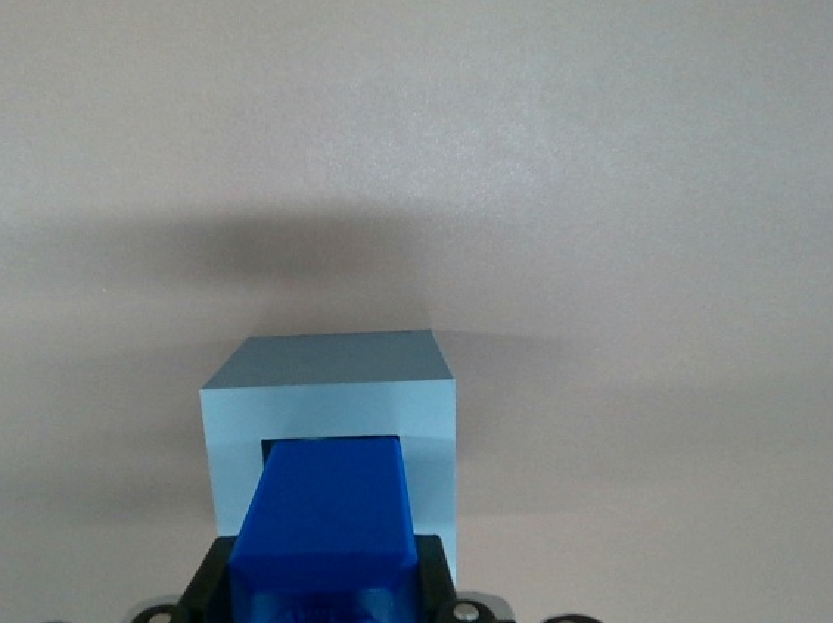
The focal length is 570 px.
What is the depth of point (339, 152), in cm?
25.3
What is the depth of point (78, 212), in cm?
26.0
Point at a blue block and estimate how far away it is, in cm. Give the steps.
Position in the image: (323, 560)
Edge pixels: (230, 574), (414, 571)
Span in pixels = √((414 - 230)² + (574 - 571)²) = 184 px
Actual span ≈ 4.2 cm
Depth = focal length · actual span / span in pixels = 570 · 4.2 / 184 = 13.0 cm
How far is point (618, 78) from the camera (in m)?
0.24
